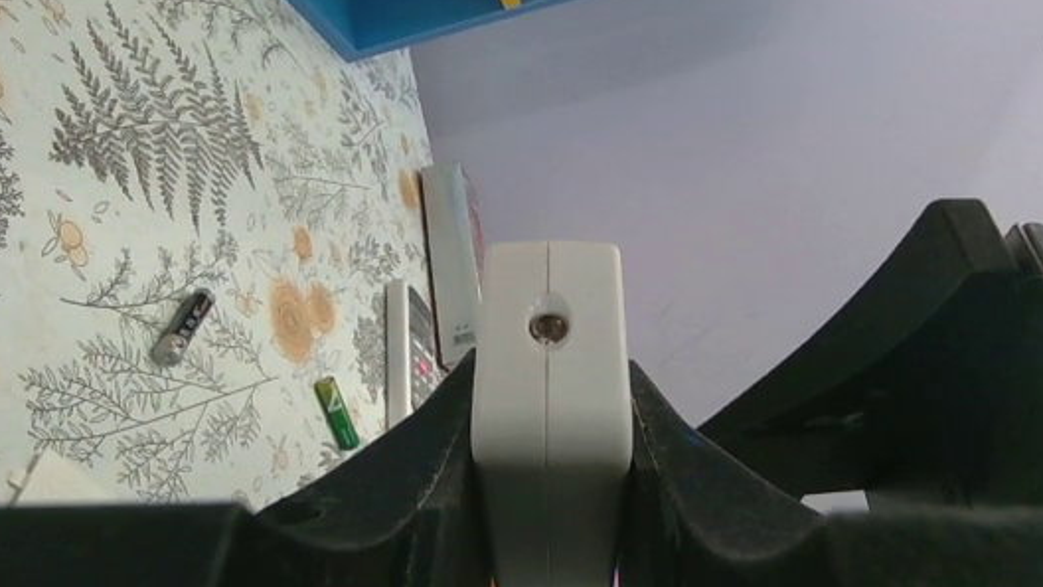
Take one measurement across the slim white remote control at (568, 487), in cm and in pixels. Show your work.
True span ≈ 1.8 cm
Endpoints: (482, 487), (623, 487)
Span in pixels = 623 − 482 = 141 px
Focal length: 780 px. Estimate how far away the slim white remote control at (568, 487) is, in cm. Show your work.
Distance = focal length × true span ÷ span in pixels = 780 × 1.8 ÷ 141 = 10.0 cm
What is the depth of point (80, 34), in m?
0.296
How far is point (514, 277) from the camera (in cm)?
11.1
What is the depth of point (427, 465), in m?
0.091
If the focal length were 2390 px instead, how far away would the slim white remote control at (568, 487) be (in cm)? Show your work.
Distance = focal length × true span ÷ span in pixels = 2390 × 1.8 ÷ 141 = 30.5 cm
